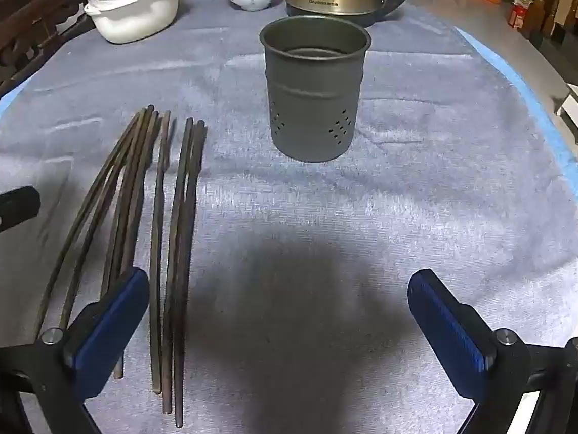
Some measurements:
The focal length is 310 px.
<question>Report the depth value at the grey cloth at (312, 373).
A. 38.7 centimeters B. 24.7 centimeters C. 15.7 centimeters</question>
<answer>C.</answer>
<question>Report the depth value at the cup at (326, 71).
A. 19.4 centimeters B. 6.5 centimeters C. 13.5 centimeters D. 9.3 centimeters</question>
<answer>A.</answer>
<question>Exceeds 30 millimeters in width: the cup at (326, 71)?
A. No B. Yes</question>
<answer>B.</answer>
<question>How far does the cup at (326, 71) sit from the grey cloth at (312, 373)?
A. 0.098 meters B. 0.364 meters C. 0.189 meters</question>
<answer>C.</answer>
